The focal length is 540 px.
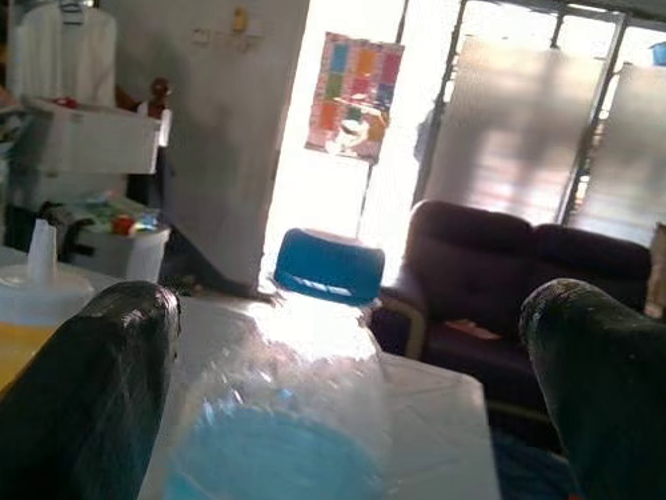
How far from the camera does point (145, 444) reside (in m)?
0.079

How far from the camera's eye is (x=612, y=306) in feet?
0.283

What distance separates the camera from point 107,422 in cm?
6.3

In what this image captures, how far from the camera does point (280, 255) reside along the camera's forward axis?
0.144m

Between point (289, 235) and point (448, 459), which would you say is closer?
point (289, 235)

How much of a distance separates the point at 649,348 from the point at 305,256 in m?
0.087

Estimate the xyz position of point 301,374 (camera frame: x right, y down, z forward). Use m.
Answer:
(-0.008, 0.033, 0.143)

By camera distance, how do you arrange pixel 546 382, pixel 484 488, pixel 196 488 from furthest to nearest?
pixel 484 488
pixel 196 488
pixel 546 382

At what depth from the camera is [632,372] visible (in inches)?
2.75

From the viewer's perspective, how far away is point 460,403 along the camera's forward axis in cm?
59.5

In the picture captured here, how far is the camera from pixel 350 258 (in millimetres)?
144

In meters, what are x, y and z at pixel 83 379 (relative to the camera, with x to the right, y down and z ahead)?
(-0.030, 0.016, 0.063)

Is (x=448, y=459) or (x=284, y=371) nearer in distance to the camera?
(x=284, y=371)

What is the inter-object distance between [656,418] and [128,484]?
2.66 inches

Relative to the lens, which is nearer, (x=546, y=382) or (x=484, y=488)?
(x=546, y=382)

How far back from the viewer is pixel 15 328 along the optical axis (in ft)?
0.628

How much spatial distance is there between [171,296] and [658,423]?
81 mm

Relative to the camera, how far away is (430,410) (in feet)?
1.833

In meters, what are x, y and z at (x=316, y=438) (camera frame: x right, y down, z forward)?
(-0.004, 0.048, 0.135)

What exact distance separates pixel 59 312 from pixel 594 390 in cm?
18.4

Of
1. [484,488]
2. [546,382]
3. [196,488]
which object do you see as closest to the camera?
[546,382]

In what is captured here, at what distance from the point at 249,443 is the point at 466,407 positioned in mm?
500
